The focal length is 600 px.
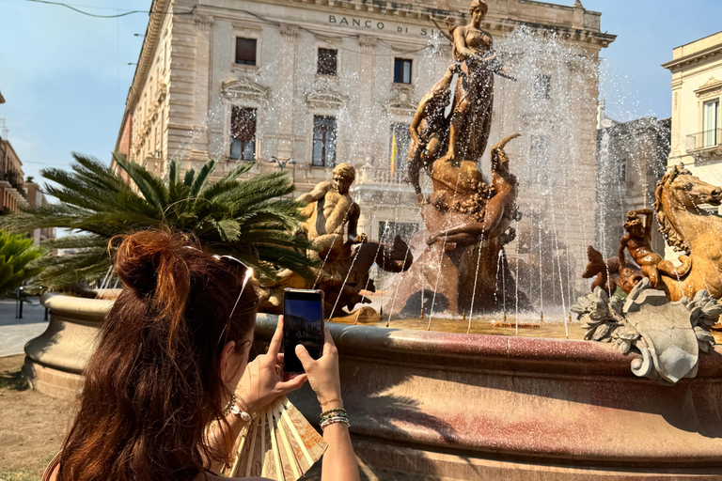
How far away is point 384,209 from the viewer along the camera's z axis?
2616cm

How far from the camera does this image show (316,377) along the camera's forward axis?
1.50 m

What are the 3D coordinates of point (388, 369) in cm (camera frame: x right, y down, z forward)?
(18, 86, 401)

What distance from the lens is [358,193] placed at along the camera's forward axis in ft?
81.9

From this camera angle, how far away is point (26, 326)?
1308cm

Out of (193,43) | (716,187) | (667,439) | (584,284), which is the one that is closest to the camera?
(667,439)

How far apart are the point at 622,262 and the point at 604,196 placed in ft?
102

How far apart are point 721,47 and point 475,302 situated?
28713 millimetres

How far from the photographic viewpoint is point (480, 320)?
21.9 feet

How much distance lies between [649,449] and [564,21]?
2975 centimetres

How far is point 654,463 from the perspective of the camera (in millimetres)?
3428

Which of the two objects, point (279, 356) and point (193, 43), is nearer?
point (279, 356)

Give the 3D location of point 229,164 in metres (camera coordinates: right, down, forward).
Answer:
(-5.64, -3.25, 25.92)

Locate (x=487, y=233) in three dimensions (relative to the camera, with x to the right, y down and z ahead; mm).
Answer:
(1455, -81, 6941)

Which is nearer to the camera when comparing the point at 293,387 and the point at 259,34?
the point at 293,387

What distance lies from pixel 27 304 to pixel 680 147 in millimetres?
30602

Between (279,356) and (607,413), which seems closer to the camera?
(279,356)

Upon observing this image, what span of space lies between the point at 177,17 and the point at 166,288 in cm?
2705

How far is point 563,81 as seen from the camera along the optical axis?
98.8ft

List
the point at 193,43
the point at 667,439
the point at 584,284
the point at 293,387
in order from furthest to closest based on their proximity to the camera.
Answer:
the point at 193,43 > the point at 584,284 > the point at 667,439 > the point at 293,387

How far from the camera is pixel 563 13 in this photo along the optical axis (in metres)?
29.4

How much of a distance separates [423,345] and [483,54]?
16.9ft

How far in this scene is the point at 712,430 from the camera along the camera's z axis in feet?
11.8
